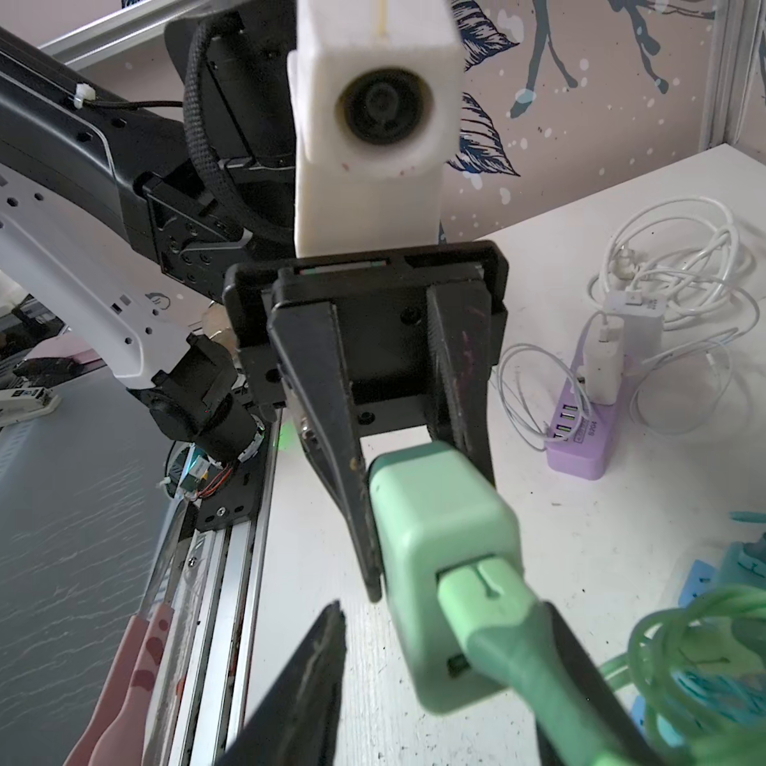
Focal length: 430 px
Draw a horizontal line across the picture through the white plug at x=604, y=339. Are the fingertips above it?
No
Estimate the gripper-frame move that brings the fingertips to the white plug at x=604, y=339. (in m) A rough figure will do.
Right 0.13 metres; down 0.04 metres; forward 0.27 metres
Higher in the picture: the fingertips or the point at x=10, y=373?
The point at x=10, y=373
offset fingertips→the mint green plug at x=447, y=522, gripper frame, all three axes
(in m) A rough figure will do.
Right 0.00 metres; up 0.03 metres; back 0.00 metres
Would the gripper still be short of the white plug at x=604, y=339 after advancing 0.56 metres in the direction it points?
No
